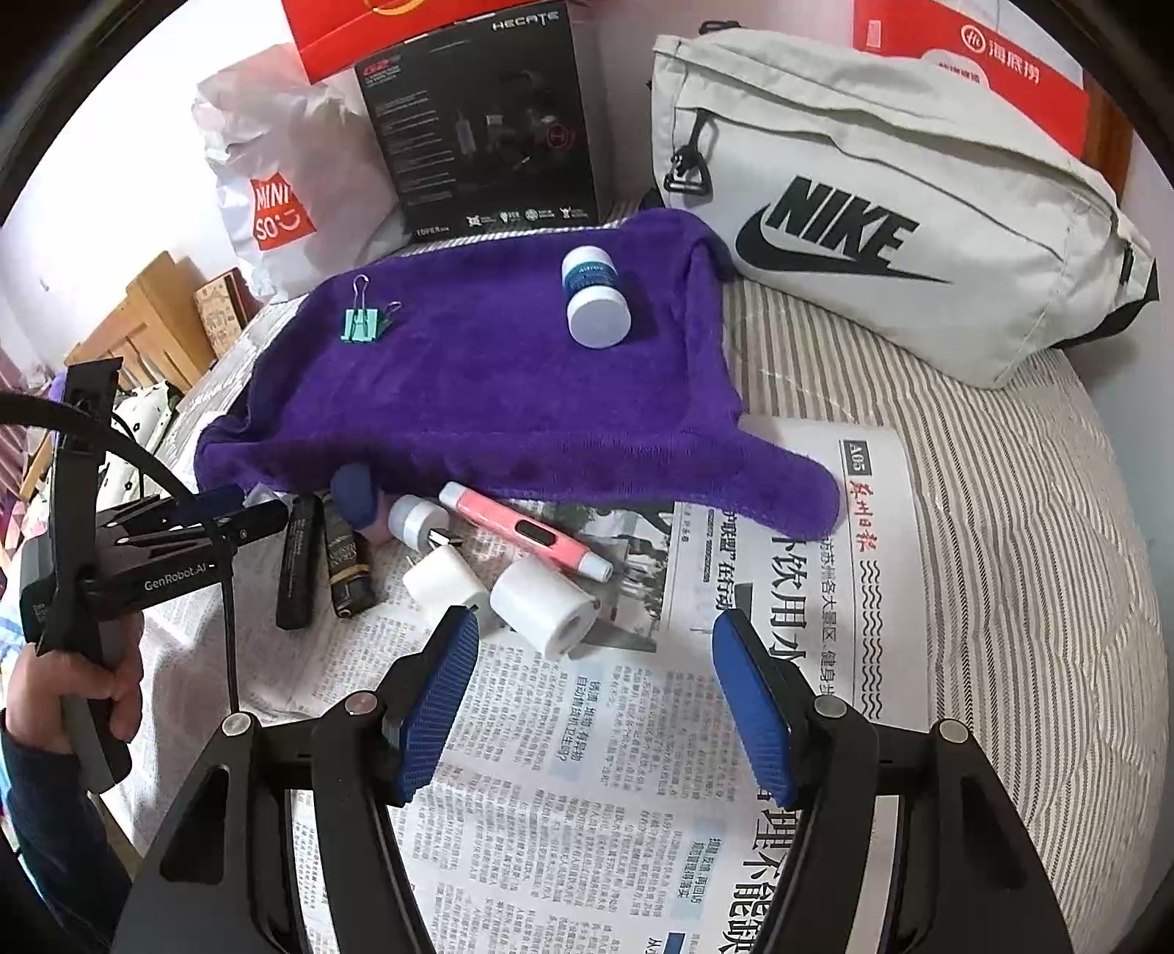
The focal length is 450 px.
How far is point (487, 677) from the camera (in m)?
0.17
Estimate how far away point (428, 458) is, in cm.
19.4
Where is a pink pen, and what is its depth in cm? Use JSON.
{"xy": [483, 511], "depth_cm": 19.4}
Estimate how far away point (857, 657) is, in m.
0.15
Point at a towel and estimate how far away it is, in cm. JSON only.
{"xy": [478, 389], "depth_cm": 25.3}
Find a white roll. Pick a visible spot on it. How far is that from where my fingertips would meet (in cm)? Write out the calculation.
Where the fingertips would meet: pixel (600, 623), depth ≈ 12.9 cm
White roll: pixel (552, 614), depth ≈ 15.2 cm
Forward = object depth - fingertip depth = 15.2 - 12.9 = 2.3 cm
Right of the fingertips ≈ -1.6 cm
Down from the fingertips ≈ 0.3 cm
Distance = sqrt(forward^2 + right^2 + down^2) = sqrt(2.3^2 + (-1.6)^2 + 0.3^2) = 2.8 cm
